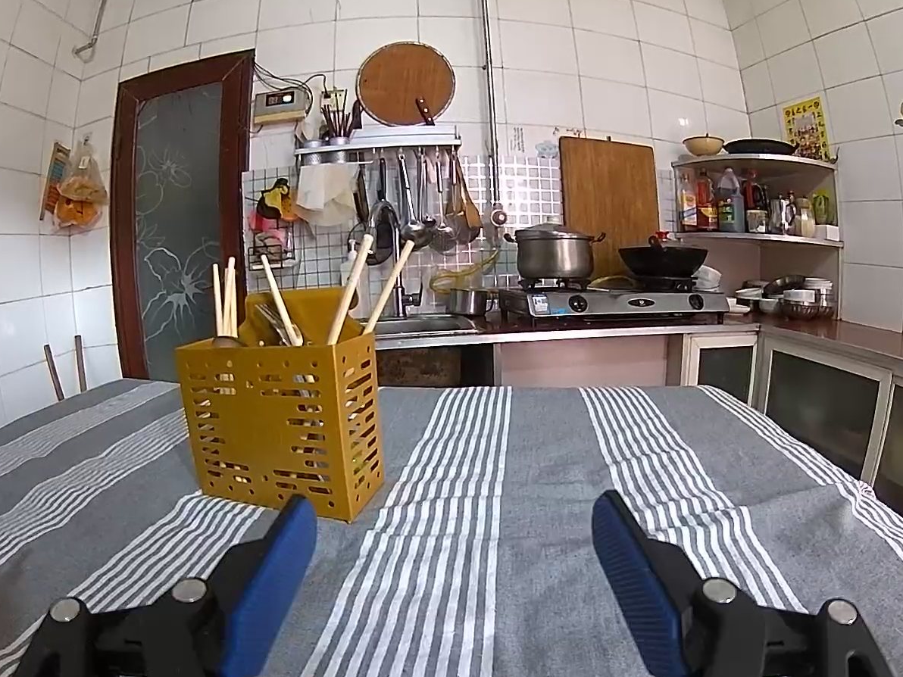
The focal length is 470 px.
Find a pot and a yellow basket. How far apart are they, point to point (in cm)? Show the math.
Pot: at (548, 249), depth ~ 133.5 cm
Yellow basket: at (279, 419), depth ~ 32.0 cm
Gap across the image ~ 57.6 cm
Depth gap = 133.5 - 32.0 = 101.5 cm
Distance = sqrt(gap across the image**2 + depth gap**2) = sqrt(57.6**2 + 101.5**2) = 116.7 cm
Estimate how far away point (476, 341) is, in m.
1.16
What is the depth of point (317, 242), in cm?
160.4
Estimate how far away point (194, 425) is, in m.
0.34
